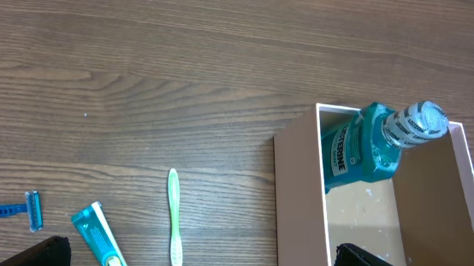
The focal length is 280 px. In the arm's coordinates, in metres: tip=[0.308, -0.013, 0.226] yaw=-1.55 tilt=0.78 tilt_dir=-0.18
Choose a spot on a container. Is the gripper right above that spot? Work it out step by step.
Container: at (303, 215)
Going straight down, the gripper lands at: (159, 244)
Gap right in the image ≈ 0.143 m
Gap up in the image ≈ 0.030 m
Image right, in the arm's axes = (cos(yaw), sin(yaw)) = (cos(-1.55), sin(-1.55)) = (0.021, -1.000)
Image up, in the arm's axes = (-sin(yaw), cos(yaw)) = (1.000, 0.021)
Move = gap right × image right + gap up × image up = 0.143 × (0.021, -1.000) + 0.030 × (1.000, 0.021) = (0.033, -0.142) m
New position = tip + move = (0.308, -0.013) + (0.033, -0.142) = (0.341, -0.155) m
Distance to move = √(0.033² + (-0.142)²) = 0.146 m
Lined up (within 0.02 m)? 0.146 ≥ 0.02, so no
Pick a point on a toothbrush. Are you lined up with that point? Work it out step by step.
Toothbrush: at (175, 239)
Going straight down, the gripper lands at: (159, 244)
Gap right in the image ≈ 0.017 m
Gap up in the image ≈ 0.006 m
Image right, in the arm's axes = (cos(yaw), sin(yaw)) = (cos(-1.55), sin(-1.55)) = (0.021, -1.000)
Image up, in the arm's axes = (-sin(yaw), cos(yaw)) = (1.000, 0.021)
Move = gap right × image right + gap up × image up = 0.017 × (0.021, -1.000) + 0.006 × (1.000, 0.021) = (0.006, -0.017) m
New position = tip + move = (0.308, -0.013) + (0.006, -0.017) = (0.314, -0.030) m
Distance to move = √(0.006² + (-0.017)²) = 0.018 m
Lined up (within 0.02 m)? 0.018 < 0.02, so yes
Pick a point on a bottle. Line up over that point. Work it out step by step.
Bottle: at (363, 149)
Going straight down, the gripper lands at: (159, 244)
Gap right in the image ≈ 0.175 m
Gap up in the image ≈ 0.085 m
Image right, in the arm's axes = (cos(yaw), sin(yaw)) = (cos(-1.55), sin(-1.55)) = (0.021, -1.000)
Image up, in the arm's axes = (-sin(yaw), cos(yaw)) = (1.000, 0.021)
Move = gap right × image right + gap up × image up = 0.175 × (0.021, -1.000) + 0.085 × (1.000, 0.021) = (0.089, -0.173) m
New position = tip + move = (0.308, -0.013) + (0.089, -0.173) = (0.397, -0.186) m
Distance to move = √(0.089² + (-0.173)²) = 0.195 m
Lined up already (within 0.02 m)? 0.195 ≥ 0.02, so no
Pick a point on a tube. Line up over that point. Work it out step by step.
Tube: at (107, 257)
Going straight down, the gripper lands at: (159, 244)
Gap right in the image ≈ -0.054 m
Gap up in the image ≈ -0.014 m
Image right, in the arm's axes = (cos(yaw), sin(yaw)) = (cos(-1.55), sin(-1.55)) = (0.021, -1.000)
Image up, in the arm's axes = (-sin(yaw), cos(yaw)) = (1.000, 0.021)
Move = gap right × image right + gap up × image up = -0.054 × (0.021, -1.000) + (-0.014) × (1.000, 0.021) = (-0.015, 0.054) m
New position = tip + move = (0.308, -0.013) + (-0.015, 0.054) = (0.293, 0.041) m
Distance to move = √((-0.015)² + 0.054²) = 0.056 m
Lined up already (within 0.02 m)? 0.056 ≥ 0.02, so no
